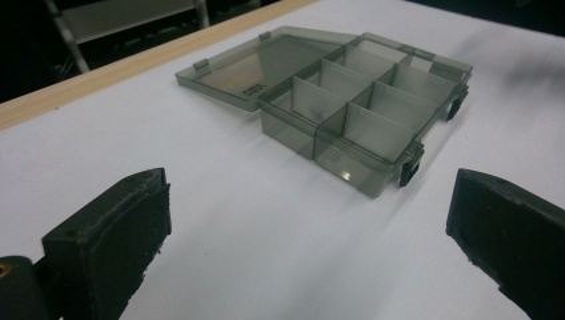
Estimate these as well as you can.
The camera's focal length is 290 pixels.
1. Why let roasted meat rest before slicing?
Resting helps the meat keep more of its juices when it is cut.
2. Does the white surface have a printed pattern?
No, the white surface looks plain, with no printed pattern.
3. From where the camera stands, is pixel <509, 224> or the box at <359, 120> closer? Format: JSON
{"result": "pixel <509, 224>"}
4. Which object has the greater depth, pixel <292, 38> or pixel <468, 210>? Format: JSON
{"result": "pixel <292, 38>"}
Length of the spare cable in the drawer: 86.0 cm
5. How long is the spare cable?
It is 86.0 cm long.
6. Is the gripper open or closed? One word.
Open
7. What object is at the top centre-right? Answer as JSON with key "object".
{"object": "open translucent plastic compartment box"}
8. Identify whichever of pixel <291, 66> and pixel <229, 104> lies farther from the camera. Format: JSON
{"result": "pixel <291, 66>"}
